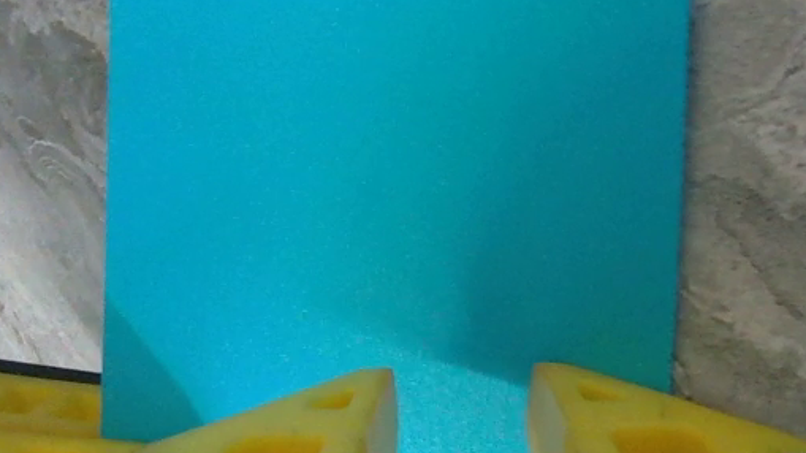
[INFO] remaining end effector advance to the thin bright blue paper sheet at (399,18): 1.9 centimetres
